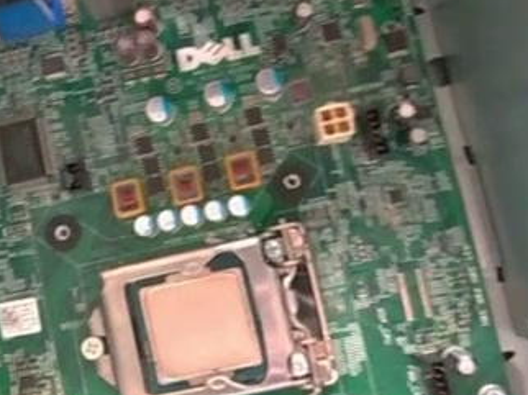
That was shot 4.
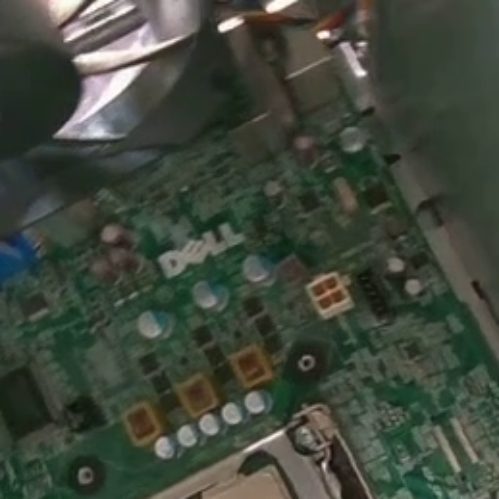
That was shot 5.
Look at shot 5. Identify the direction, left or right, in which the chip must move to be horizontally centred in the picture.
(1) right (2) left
(1) right
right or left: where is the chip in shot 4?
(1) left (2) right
(1) left
